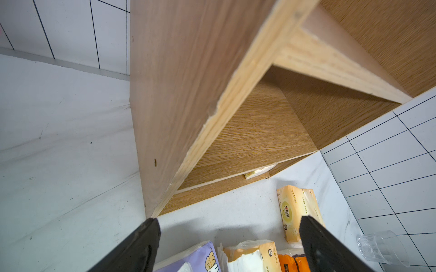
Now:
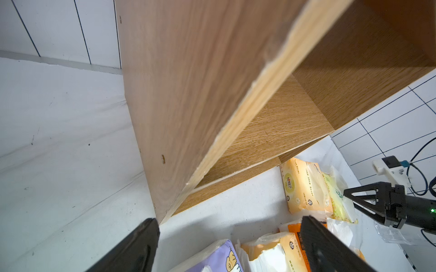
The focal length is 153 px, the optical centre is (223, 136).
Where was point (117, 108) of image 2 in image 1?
[120, 110]
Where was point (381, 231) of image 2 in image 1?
[363, 249]
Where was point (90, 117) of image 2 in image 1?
[95, 117]
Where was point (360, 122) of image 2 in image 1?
[349, 142]
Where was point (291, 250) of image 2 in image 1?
[269, 257]
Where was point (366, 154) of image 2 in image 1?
[354, 173]
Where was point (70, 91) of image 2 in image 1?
[78, 91]
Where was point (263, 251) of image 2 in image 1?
[242, 255]
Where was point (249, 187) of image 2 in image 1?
[237, 195]
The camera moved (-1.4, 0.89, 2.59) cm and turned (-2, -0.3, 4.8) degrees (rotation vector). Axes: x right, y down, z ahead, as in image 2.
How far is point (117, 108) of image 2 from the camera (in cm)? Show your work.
Match in image 1: (120, 110)
Lens distortion: small
Corrected for the turn = (120, 110) rotated by (2, 0.3, -4.8) degrees = (119, 113)
Disparity in y = 113 - 108 = 5 px, too small to triangulate
Depth: about 31.0 cm
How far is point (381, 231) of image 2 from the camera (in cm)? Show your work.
Match in image 1: (363, 249)
Lens distortion: small, but non-square pixels can throw off triangulation
Depth: about 47.5 cm
